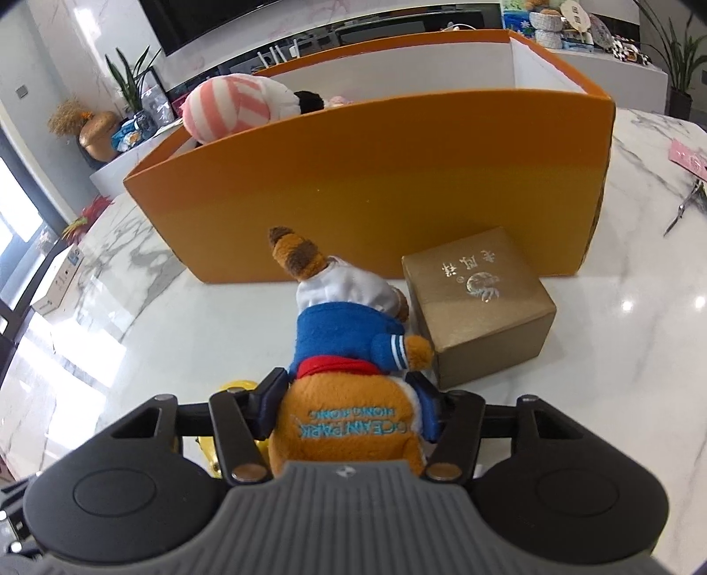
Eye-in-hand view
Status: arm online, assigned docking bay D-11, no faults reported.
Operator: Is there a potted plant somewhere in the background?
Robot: Yes, there are potted plants in the background.
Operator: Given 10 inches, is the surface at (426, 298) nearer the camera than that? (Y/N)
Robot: Y
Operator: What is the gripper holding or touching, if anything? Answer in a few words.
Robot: A brown plush toy
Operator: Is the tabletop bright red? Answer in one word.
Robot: No
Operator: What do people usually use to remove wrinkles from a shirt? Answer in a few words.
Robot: A clothes iron
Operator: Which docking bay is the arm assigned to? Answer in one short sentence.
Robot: The arm is assigned to docking bay D-11.
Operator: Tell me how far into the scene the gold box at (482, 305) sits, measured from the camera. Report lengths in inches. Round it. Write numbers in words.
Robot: five inches
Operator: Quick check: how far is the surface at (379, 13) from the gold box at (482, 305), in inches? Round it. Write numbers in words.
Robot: sixty-three inches
